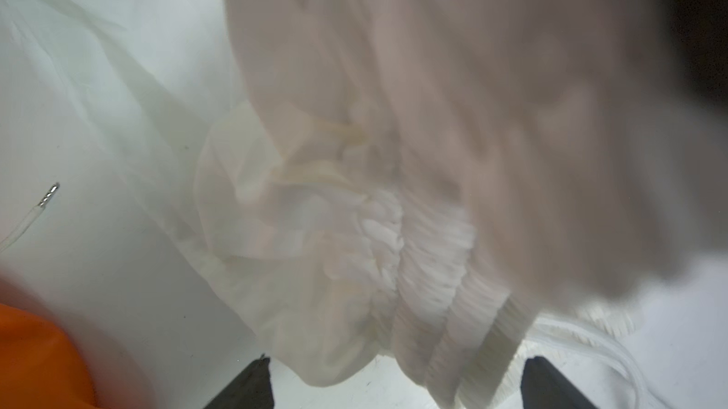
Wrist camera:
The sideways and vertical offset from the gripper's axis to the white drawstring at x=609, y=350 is 0.11 m to the right and 0.05 m down.
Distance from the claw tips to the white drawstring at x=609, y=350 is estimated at 0.13 m.
